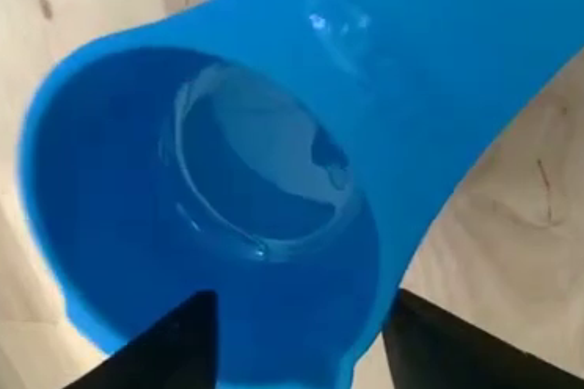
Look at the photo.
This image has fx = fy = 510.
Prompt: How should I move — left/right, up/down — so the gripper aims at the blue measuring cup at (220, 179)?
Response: 20 millimetres to the left and 21 millimetres up

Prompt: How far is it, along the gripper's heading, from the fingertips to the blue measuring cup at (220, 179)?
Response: 37 millimetres

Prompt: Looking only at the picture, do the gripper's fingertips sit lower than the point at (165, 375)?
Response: no

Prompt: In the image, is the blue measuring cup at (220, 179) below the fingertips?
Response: no

